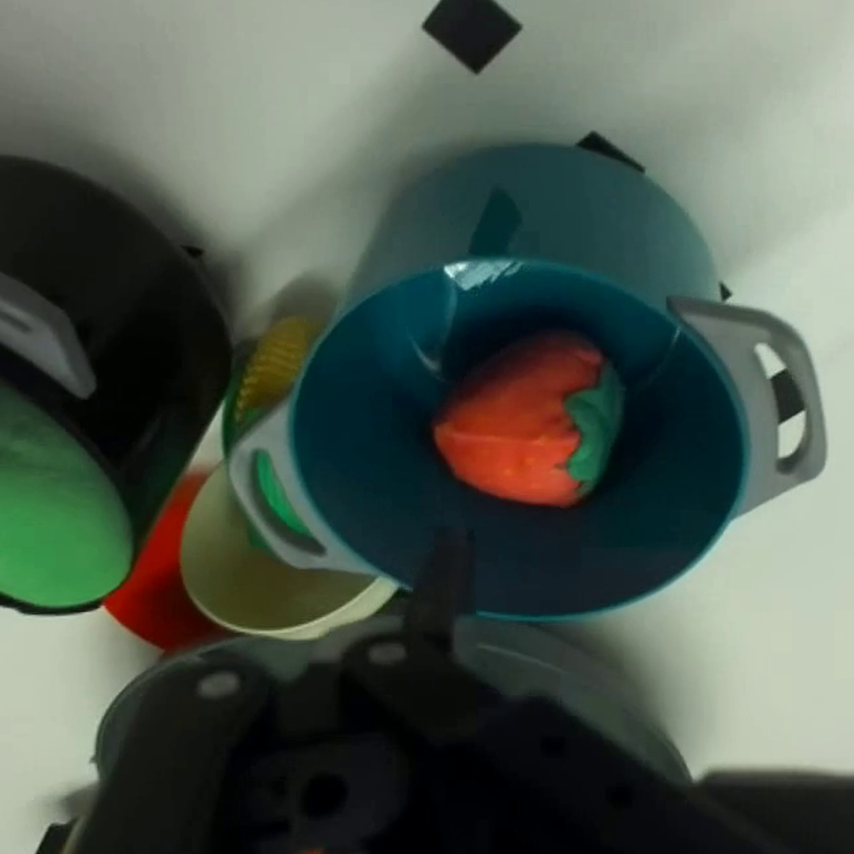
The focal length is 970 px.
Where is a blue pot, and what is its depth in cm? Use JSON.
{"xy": [536, 238], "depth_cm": 21.9}
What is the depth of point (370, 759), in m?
0.111
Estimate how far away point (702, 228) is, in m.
0.287
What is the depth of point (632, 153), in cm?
27.5
